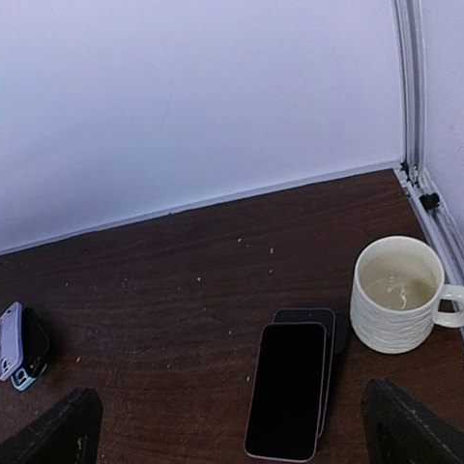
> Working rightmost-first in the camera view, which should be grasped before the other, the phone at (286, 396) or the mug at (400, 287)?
The mug
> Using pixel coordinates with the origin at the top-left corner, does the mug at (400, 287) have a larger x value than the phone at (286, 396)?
Yes
